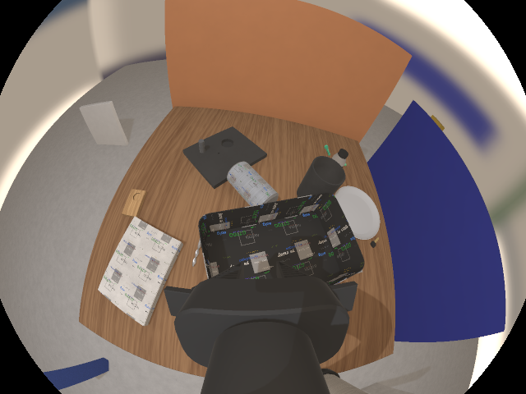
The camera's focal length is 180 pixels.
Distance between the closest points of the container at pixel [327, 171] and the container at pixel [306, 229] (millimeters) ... 9
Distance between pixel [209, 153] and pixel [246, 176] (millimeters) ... 162
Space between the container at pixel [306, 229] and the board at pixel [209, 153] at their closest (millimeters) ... 113
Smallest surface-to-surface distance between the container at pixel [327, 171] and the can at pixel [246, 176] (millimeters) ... 68
